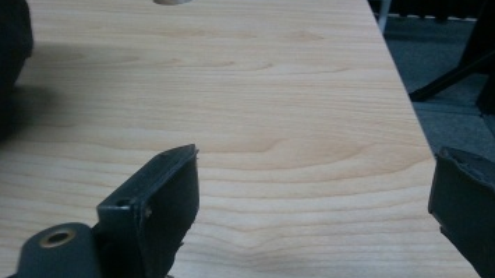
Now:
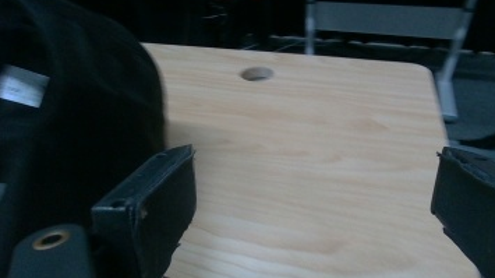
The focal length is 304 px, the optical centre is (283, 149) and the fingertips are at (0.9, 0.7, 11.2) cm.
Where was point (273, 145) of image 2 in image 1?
[193, 59]
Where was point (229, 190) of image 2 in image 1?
[136, 103]
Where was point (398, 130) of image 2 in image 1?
[335, 39]
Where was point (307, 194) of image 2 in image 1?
[235, 99]
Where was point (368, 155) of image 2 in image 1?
[305, 61]
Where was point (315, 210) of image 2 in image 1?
[245, 112]
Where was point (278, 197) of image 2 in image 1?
[199, 105]
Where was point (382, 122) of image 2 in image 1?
[318, 33]
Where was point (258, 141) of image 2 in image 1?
[174, 56]
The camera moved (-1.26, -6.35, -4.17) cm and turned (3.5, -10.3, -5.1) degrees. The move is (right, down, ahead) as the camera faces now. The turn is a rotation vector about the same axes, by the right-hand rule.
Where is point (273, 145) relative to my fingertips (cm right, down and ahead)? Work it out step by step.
Same point in image 1: (193, 59)
Lens distortion: small
Without the rotation = (193, 59) rotated by (-3.5, 10.3, 5.1) degrees = (258, 77)
Shift in y = 77 - 145 = -68 px
Pixels from centre = 77 - 149 = -72 px
Depth = (focal length * move down - pixels from centre * move ahead) / shift = (304 * (-6.35) - (-72) * (-4.17)) / (-68) = (-1930.4 - 300.24) / (-68) = -2230.64 / (-68) = 32.8 cm
Right of the camera = (x - centre x) * depth / focal length = (273 - 283) * 32.8 / 304 = -1.1 cm
Down from the camera = (y - centre y) * depth / focal length = (145 - 149) * 32.8 / 304 = -0.4 cm
From the fingertips = (right, down, depth) - fingertips = (-1.1, -0.4, 32.8) - (0.9, 0.7, 11.2) = (-2.0, -1.1, 21.6) cm
Is that point where the fingertips would close? no
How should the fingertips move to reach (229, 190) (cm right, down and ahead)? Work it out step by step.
Same point in image 1: (136, 103)
Lens distortion: small
Without the rotation = (136, 103) rotated by (-3.5, 10.3, 5.1) degrees = (203, 115)
Shift in y = 115 - 190 = -75 px
Pixels from centre = 115 - 149 = -34 px
Depth = (focal length * move down - pixels from centre * move ahead) / shift = (304 * (-6.35) - (-34) * (-4.17)) / (-75) = (-1930.4 - 141.78) / (-75) = -2072.18 / (-75) = 27.6 cm
Right of the camera = (x - centre x) * depth / focal length = (229 - 283) * 27.6 / 304 = -4.9 cm
Down from the camera = (y - centre y) * depth / focal length = (190 - 149) * 27.6 / 304 = 3.7 cm
From the fingertips = (right, down, depth) - fingertips = (-4.9, 3.7, 27.6) - (0.9, 0.7, 11.2) = (-5.8, 3.0, 16.4) cm
Is that point where the fingertips would close? no
